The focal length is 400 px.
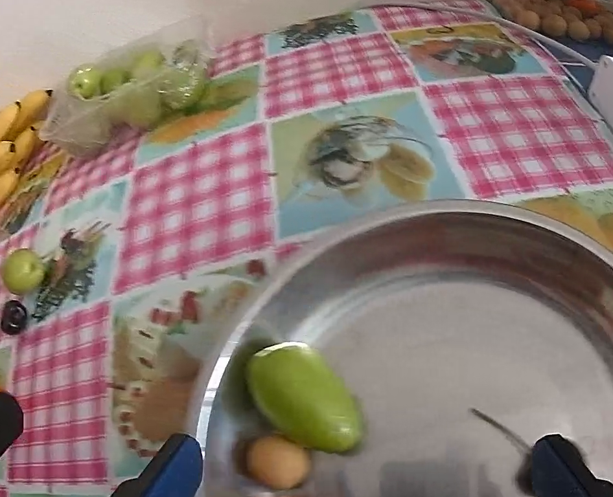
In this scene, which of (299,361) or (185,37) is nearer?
(299,361)

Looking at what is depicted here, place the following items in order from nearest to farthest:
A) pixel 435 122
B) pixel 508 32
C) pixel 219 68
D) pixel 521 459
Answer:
pixel 521 459 < pixel 435 122 < pixel 508 32 < pixel 219 68

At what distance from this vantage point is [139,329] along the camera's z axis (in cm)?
23.3

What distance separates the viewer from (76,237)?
30.6 centimetres

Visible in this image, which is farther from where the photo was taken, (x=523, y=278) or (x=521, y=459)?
(x=523, y=278)

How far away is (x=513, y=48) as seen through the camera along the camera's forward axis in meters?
0.303

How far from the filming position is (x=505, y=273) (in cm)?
18.2

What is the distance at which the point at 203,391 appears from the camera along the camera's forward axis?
0.164 metres

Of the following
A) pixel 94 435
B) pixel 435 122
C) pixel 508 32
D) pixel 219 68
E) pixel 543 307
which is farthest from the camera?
pixel 219 68

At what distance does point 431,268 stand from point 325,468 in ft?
0.365

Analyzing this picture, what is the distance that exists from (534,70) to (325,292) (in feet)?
0.883

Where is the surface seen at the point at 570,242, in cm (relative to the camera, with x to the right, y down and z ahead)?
(12.2, -0.8, 15.7)

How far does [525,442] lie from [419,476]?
52 mm

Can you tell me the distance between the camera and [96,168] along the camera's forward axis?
35.1 cm

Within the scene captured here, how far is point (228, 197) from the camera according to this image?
0.893ft

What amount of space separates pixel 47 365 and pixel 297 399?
21.3cm

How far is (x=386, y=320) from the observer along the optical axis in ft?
0.629

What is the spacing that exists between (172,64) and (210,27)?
136mm

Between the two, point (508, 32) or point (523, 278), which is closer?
point (523, 278)

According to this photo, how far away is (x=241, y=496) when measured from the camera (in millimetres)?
151

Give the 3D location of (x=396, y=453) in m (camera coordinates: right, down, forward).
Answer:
(0.039, 0.091, 0.157)

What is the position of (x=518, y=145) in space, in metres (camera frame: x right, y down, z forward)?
(0.139, -0.076, 0.238)

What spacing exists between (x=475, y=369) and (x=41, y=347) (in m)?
0.302
